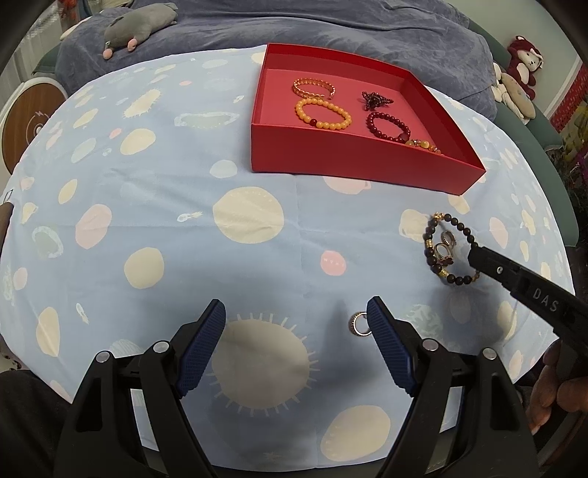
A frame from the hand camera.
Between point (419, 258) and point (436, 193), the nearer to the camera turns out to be point (419, 258).
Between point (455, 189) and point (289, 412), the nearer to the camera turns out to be point (289, 412).
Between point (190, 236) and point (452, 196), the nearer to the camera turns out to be point (190, 236).
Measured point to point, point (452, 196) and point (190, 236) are 27.0 centimetres apart.
